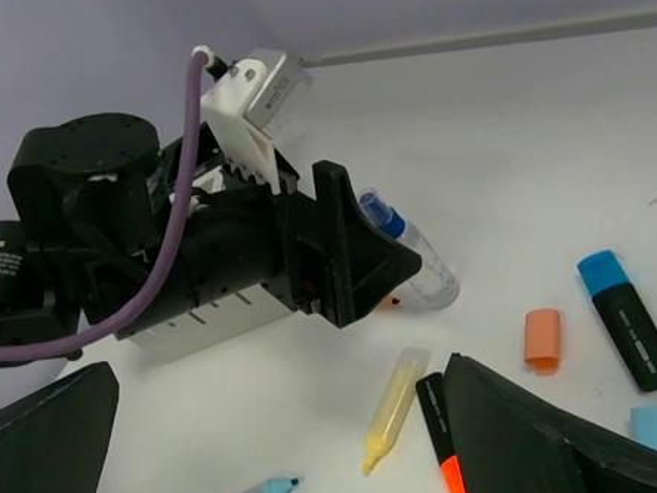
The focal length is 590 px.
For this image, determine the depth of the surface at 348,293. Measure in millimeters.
347 millimeters

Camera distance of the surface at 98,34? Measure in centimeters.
80.1 centimeters

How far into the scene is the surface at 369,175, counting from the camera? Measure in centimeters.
65.9 centimeters

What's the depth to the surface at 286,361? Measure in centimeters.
55.4 centimeters

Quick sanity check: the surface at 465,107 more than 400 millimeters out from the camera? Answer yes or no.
yes

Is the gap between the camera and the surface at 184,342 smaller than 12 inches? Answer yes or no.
no

